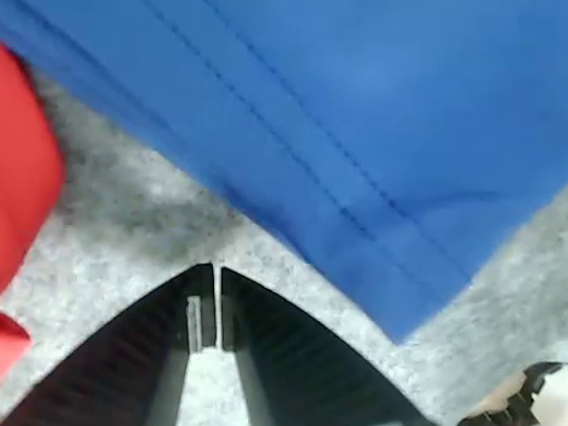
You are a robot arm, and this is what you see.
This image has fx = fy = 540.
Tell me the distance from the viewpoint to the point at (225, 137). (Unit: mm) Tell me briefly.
The point at (225, 137) sits about 104 millimetres away.
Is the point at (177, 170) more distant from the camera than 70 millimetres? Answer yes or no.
yes
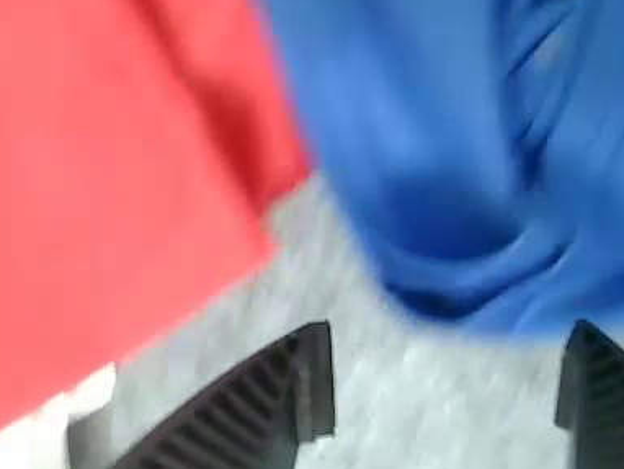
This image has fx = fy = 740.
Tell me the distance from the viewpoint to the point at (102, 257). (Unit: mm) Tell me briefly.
The point at (102, 257) sits about 192 millimetres away.
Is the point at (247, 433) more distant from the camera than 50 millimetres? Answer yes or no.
yes
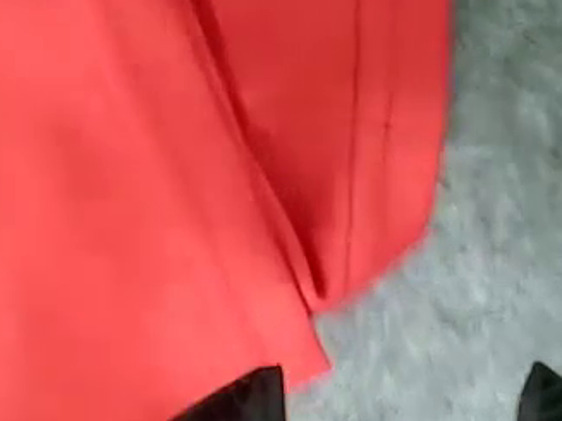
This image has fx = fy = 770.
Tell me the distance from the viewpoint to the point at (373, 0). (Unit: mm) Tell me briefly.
The point at (373, 0) sits about 143 millimetres away.
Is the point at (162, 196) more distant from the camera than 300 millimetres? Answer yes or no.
no
